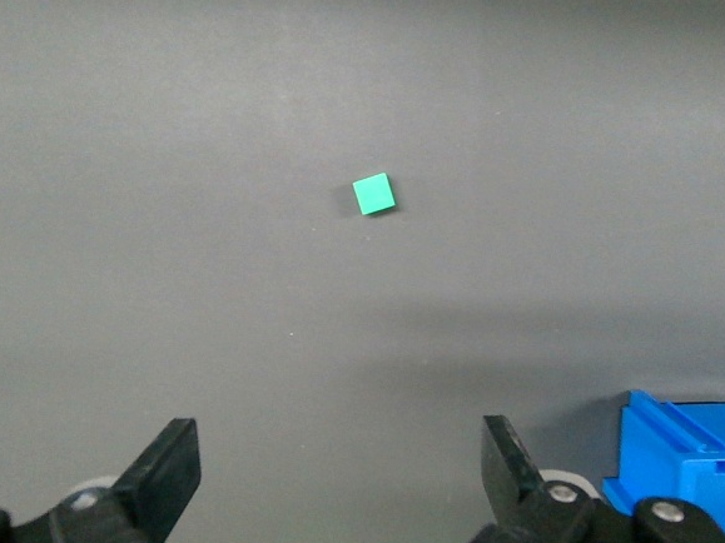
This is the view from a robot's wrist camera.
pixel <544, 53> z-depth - 509 mm
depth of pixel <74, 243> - 562 mm
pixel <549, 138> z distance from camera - 524 mm
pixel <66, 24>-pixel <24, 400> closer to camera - pixel <66, 24>
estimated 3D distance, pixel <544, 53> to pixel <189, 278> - 465 mm
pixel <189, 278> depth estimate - 565 mm
